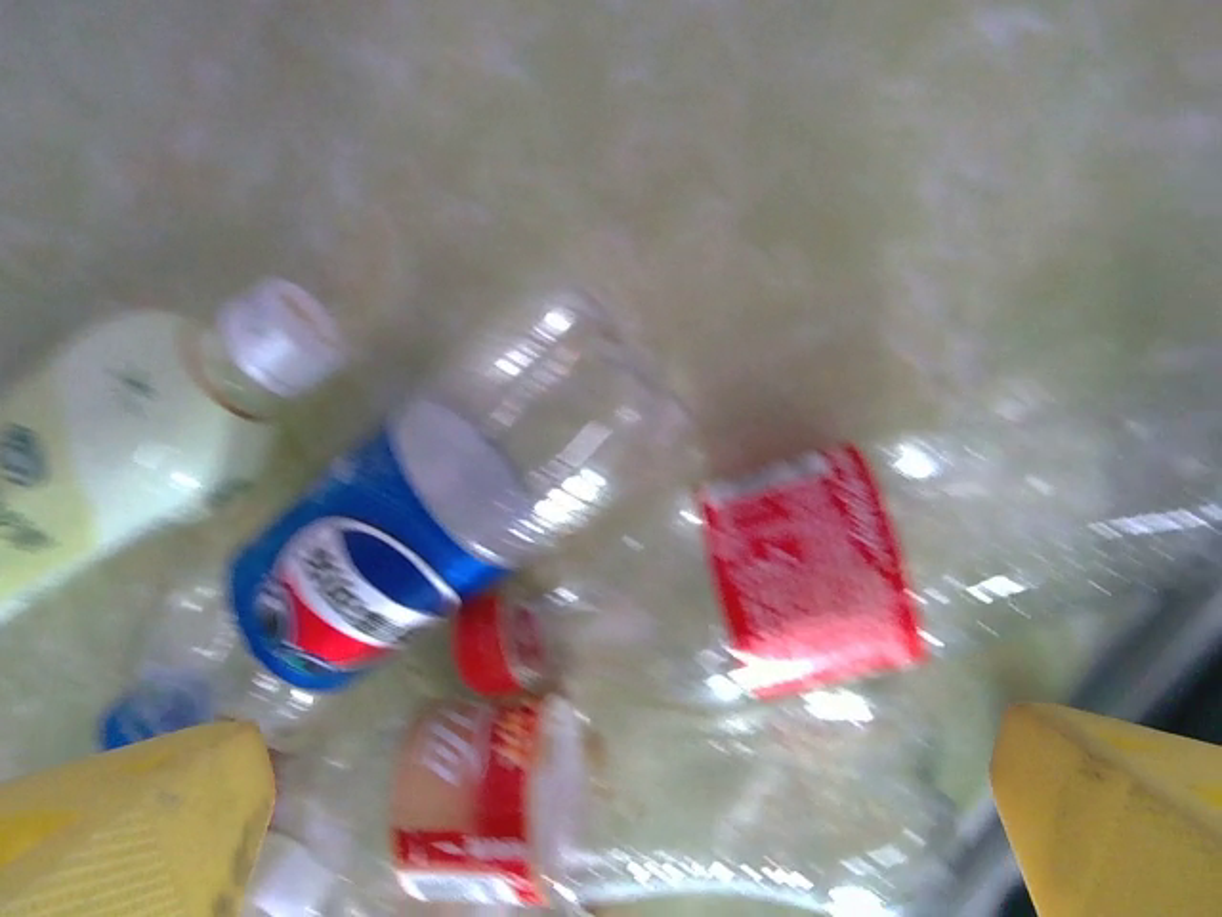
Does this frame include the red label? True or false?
true
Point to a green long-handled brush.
not visible
